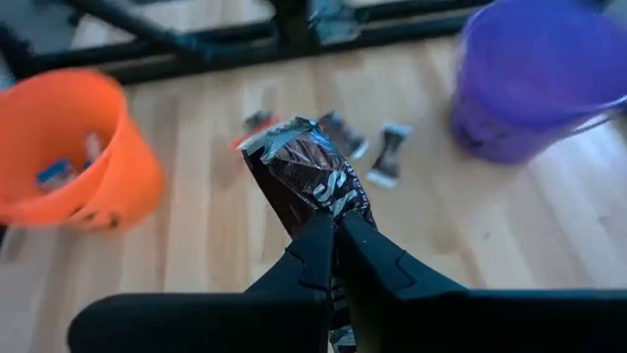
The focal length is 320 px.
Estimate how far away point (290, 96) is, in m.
0.423
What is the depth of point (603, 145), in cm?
35.5
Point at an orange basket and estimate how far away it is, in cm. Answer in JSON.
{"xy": [73, 147], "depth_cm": 35.5}
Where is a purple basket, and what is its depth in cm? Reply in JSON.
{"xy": [539, 78], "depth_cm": 36.6}
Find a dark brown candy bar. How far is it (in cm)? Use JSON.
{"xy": [312, 181], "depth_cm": 10.7}
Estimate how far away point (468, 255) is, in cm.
30.9
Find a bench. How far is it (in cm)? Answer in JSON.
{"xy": [217, 235], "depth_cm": 33.8}
